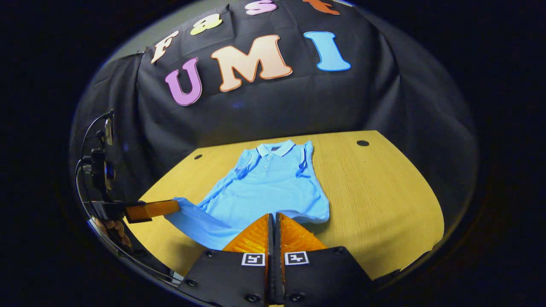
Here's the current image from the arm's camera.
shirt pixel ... column 268, row 187
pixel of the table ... column 384, row 200
